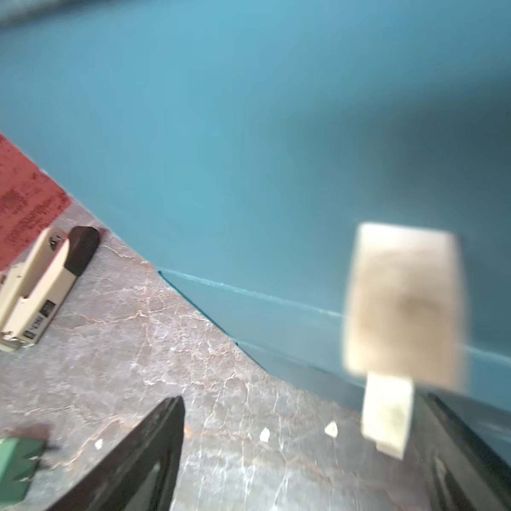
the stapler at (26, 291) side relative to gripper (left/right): Left
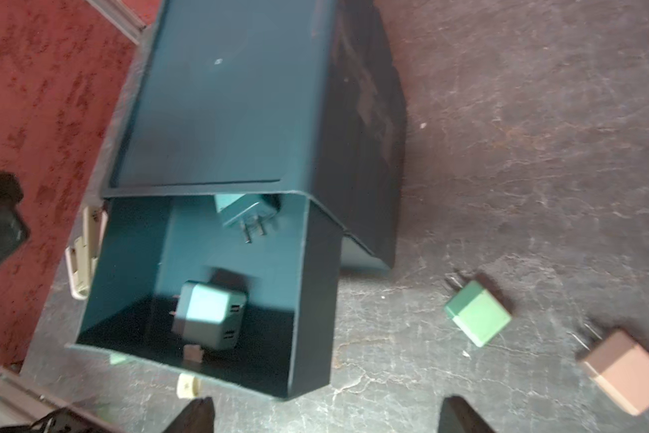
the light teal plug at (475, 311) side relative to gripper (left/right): Right
